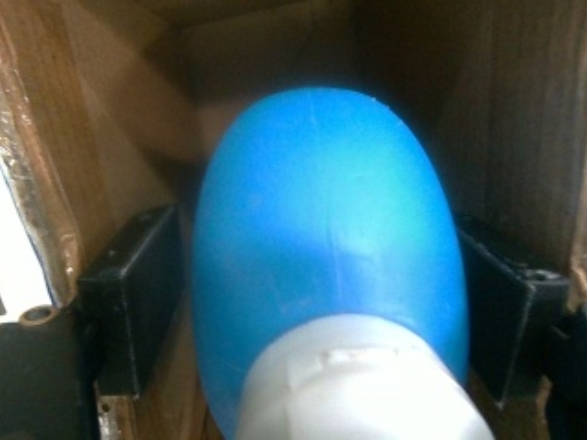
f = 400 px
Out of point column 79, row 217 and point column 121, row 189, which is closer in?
Point column 79, row 217
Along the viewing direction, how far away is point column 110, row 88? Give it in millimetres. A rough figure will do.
101 mm
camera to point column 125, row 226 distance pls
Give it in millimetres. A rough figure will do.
83 mm
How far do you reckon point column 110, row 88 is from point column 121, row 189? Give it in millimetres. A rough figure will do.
32 mm
